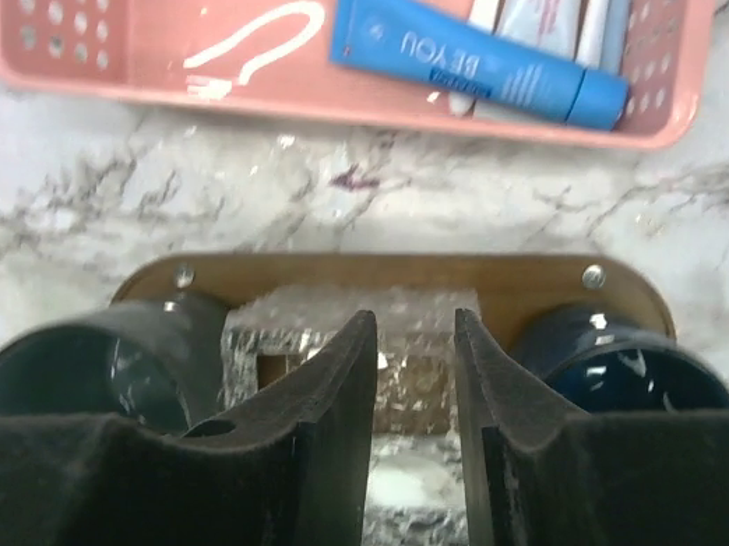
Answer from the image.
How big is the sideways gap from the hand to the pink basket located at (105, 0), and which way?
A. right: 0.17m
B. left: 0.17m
B
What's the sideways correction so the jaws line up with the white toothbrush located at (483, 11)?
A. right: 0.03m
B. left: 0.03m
A
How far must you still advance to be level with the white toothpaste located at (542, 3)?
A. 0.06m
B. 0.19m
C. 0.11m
B
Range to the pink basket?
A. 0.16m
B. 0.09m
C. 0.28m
C
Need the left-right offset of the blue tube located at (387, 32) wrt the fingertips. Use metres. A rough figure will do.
Left: 0.02m
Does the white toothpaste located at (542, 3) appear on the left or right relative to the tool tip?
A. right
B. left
A
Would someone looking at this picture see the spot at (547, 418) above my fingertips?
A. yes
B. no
B
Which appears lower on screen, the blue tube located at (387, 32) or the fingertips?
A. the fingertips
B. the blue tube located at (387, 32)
A
